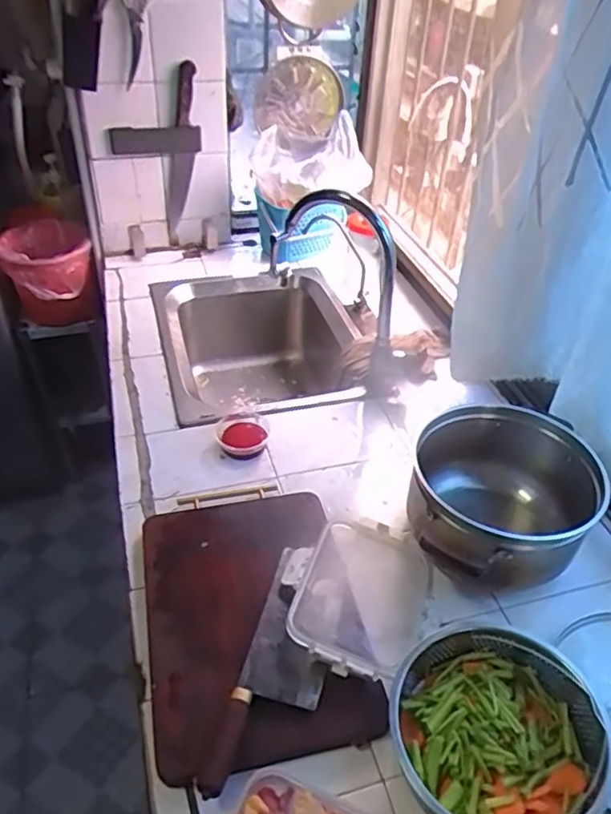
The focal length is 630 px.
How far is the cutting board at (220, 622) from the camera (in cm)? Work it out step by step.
Opposite edges: (217, 505), (280, 762)
True size ≈ 32.0 cm
Apparent size = √((280 − 217)² + (762 − 505)²) = 265 px
Depth = focal length × true size ÷ apparent size = 630 × 32.0 ÷ 265 = 76.1 cm
